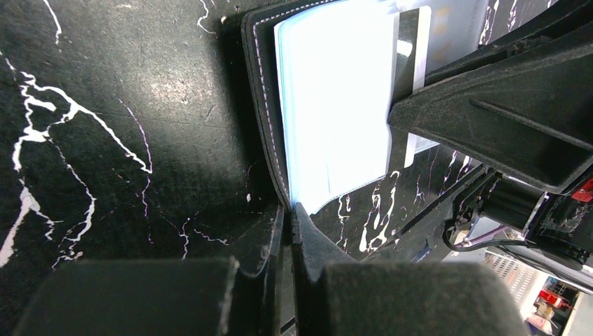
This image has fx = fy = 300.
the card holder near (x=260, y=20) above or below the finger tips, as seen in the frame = above
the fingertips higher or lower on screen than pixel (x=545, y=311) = higher
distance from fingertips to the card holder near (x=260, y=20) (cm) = 9
